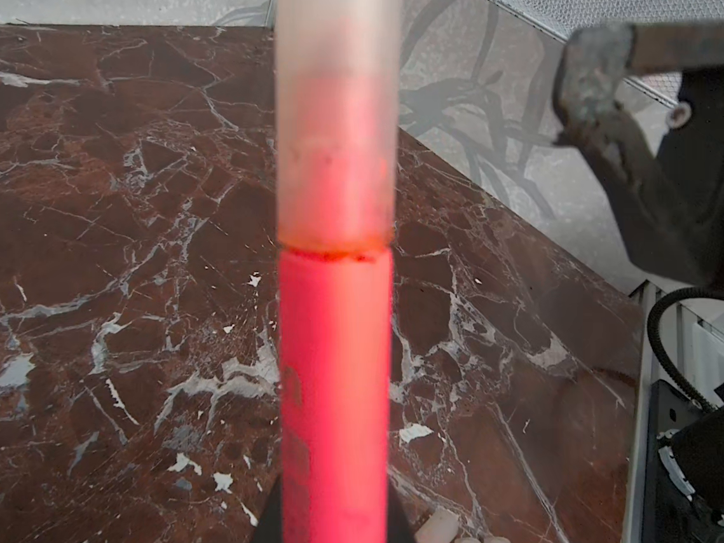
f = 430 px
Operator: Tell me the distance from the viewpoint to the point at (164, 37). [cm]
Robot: 54.0
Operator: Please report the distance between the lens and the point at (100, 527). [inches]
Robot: 7.7
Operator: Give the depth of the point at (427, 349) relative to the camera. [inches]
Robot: 14.4
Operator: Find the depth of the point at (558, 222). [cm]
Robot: 66.5
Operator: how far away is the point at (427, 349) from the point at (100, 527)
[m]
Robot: 0.248
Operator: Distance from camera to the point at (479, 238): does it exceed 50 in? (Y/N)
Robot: N
